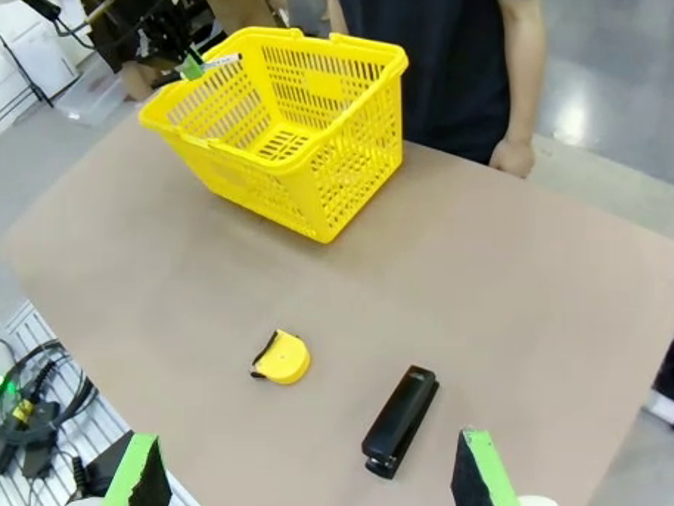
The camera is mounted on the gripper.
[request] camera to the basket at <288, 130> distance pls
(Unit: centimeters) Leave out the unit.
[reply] 92.5
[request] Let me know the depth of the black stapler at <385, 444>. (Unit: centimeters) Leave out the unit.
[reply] 50.1
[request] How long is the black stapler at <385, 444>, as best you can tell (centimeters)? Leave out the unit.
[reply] 12.0
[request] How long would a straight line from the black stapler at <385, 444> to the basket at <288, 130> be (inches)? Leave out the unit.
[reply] 24.0
